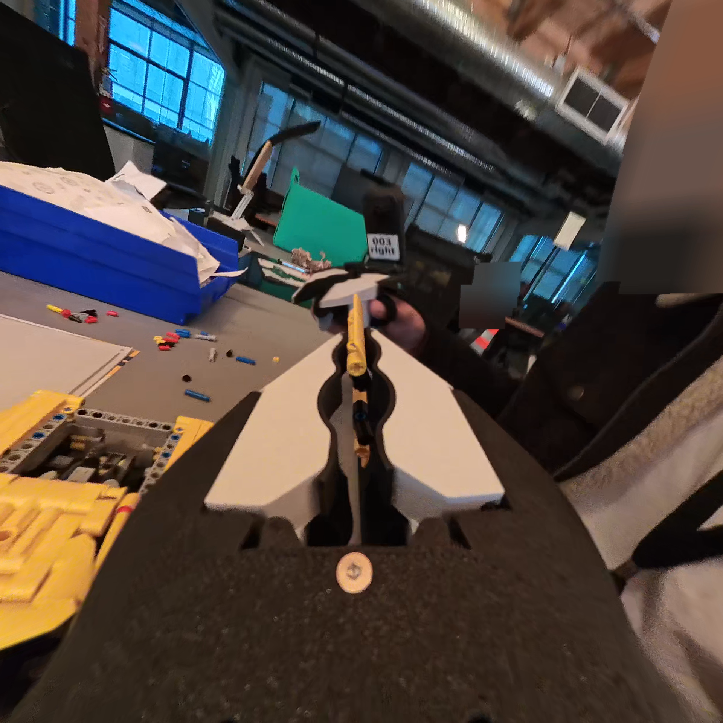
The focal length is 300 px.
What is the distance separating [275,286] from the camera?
77.9 cm

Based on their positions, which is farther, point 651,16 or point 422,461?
point 651,16

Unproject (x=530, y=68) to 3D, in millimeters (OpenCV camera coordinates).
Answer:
(1546, -2680, 2776)

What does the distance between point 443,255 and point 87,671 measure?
137.9cm

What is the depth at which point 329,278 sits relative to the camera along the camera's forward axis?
0.303 metres

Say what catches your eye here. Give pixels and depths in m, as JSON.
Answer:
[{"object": "part-built yellow car model", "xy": [58, 505], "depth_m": 0.125}]

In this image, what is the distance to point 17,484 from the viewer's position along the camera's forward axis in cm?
12.6

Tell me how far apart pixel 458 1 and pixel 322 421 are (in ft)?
13.157

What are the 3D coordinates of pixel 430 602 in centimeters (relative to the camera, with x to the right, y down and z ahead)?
(1.1, 3.7, 4.6)

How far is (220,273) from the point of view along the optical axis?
0.525 m

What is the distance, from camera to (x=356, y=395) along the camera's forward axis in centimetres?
14.3

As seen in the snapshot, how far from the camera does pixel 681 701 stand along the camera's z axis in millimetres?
186

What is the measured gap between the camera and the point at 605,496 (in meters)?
0.254

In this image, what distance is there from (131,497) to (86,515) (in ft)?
0.052

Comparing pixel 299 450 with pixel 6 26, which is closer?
pixel 299 450

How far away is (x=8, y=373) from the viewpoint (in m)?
0.245

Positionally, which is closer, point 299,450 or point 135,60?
point 299,450

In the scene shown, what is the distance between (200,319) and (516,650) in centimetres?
50.5
